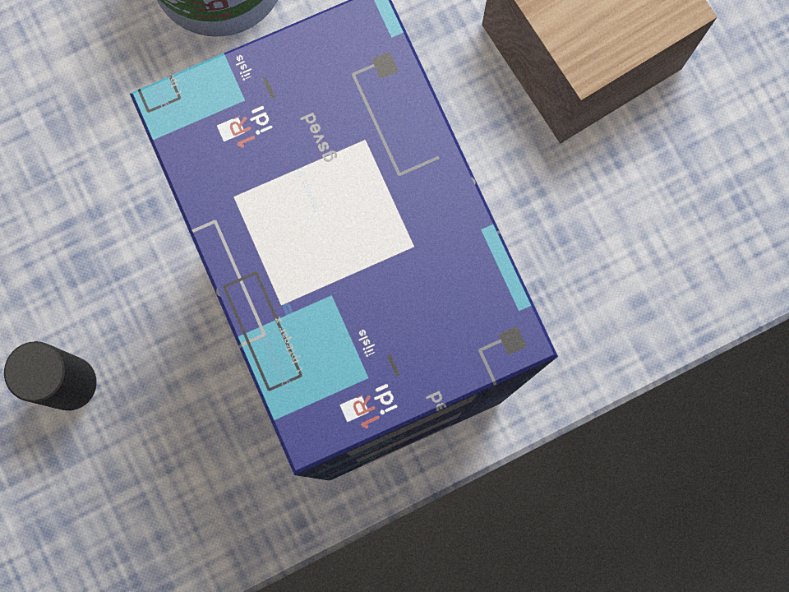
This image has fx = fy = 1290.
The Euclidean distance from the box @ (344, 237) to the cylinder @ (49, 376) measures 14.9 centimetres.
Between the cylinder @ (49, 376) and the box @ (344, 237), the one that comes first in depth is the box.
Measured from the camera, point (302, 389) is 28.0 centimetres away.
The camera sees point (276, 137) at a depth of 28.9 centimetres.
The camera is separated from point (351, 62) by 29.1 centimetres.
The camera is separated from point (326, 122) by 28.9 centimetres.
